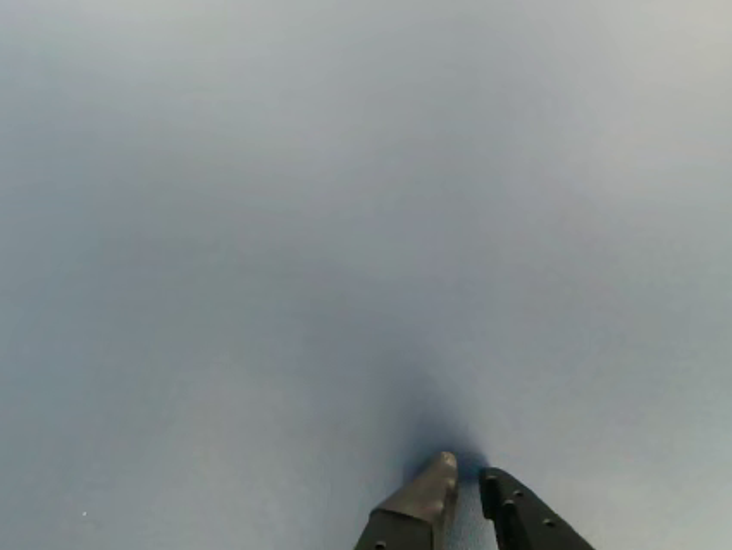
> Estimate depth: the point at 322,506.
11.0 cm
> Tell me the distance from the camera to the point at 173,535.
11.2 cm
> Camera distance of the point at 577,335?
10.5 cm
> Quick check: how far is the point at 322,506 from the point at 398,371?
4.2 cm
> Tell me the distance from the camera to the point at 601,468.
10.4 cm
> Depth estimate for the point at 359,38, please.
11.0 cm
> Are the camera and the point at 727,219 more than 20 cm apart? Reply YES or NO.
NO
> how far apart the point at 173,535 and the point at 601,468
11.6 cm
